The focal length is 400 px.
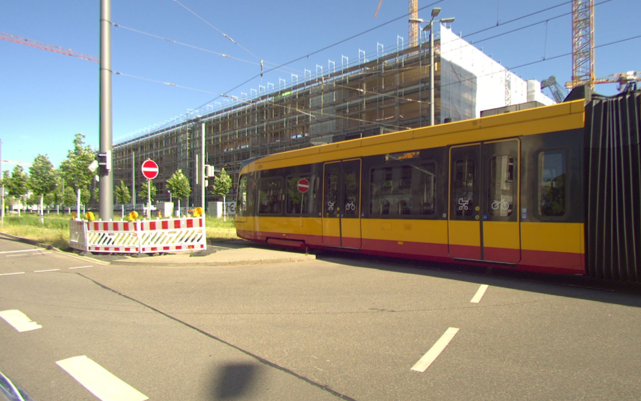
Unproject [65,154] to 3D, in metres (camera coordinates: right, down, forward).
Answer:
(-14.52, -2.58, 23.23)

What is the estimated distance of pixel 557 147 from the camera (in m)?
7.02

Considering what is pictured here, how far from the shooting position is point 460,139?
8360mm

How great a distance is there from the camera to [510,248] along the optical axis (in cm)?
750

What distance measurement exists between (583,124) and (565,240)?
6.53 feet

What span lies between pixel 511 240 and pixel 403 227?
253 centimetres

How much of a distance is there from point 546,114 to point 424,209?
314cm

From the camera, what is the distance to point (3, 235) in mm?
22801

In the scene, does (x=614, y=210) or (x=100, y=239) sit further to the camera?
(x=100, y=239)

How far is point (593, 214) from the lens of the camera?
644cm

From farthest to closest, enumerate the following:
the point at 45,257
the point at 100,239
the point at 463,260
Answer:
the point at 100,239, the point at 45,257, the point at 463,260

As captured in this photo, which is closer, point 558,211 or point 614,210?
point 614,210

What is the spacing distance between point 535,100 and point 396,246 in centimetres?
428

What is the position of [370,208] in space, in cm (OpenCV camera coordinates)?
(137, 21, 1066)

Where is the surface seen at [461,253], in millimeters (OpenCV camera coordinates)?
(2981, 1081, 8275)

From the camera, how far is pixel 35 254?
13759 millimetres

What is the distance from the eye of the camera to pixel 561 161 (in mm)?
6960

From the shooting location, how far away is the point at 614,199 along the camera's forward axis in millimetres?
6245

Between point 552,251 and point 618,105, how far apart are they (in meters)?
2.59

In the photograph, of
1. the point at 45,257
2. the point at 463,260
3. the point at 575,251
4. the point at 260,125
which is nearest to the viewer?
the point at 575,251

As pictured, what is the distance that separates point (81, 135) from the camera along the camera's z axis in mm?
24047

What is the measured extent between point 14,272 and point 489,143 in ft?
36.9

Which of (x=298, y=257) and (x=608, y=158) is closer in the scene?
(x=608, y=158)
